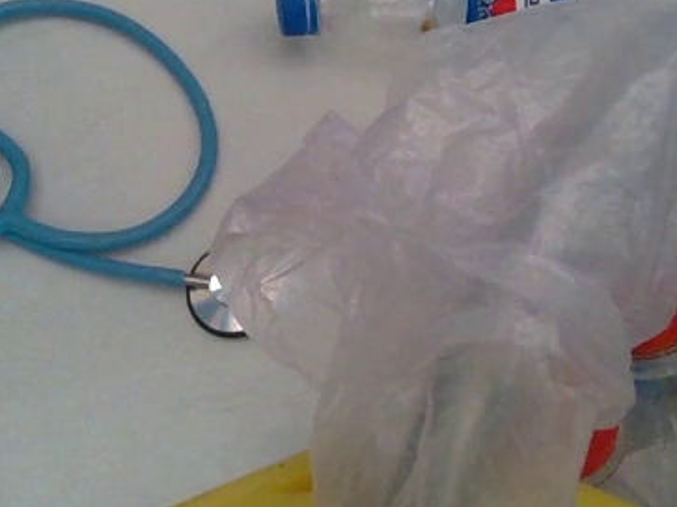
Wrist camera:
**What's the range from the camera to the blue stethoscope located at (45,146)?
1) 81 cm
2) 173 cm
3) 17 cm
4) 38 cm**
4

**I'd like to know how much farther the surface at (295,68) is than the thin plastic liner located at (511,248) from where the camera is.
1) 32 cm
2) 8 cm
3) 64 cm
4) 16 cm**
1

**Is it the surface at (539,86) or the surface at (25,409) that's closer to the camera?
1) the surface at (539,86)
2) the surface at (25,409)**
1

**Figure out whether the surface at (549,140) or the surface at (428,2) is nearer the camera.
1) the surface at (549,140)
2) the surface at (428,2)**
1

